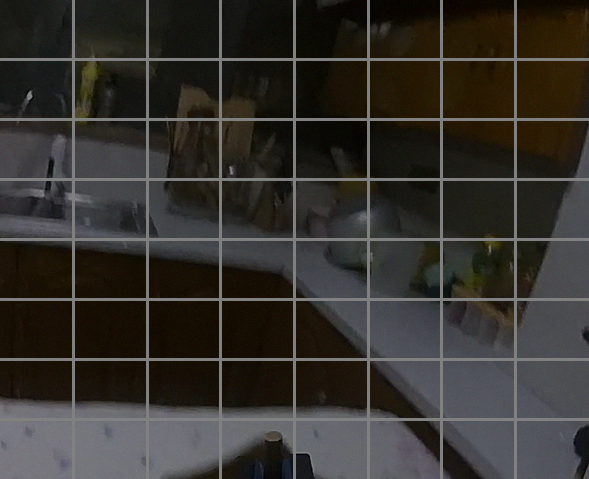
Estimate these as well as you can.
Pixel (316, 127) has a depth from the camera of 208 cm.
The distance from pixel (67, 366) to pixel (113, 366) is 13 cm.
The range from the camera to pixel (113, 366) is 131 cm.
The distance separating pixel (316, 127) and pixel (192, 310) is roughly 105 cm.
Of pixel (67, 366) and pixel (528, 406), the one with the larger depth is pixel (67, 366).
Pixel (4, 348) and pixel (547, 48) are 153 cm apart.
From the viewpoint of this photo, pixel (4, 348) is 118 cm away.
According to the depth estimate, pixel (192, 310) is 136 cm from the camera.
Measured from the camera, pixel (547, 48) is 99 cm away.
